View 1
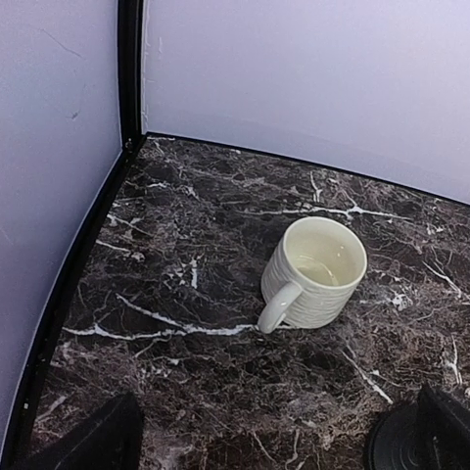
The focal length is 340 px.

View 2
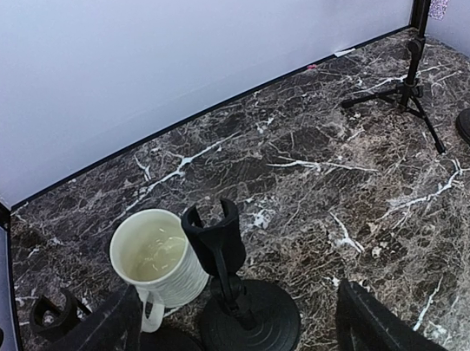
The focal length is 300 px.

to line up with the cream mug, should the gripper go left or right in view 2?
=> left
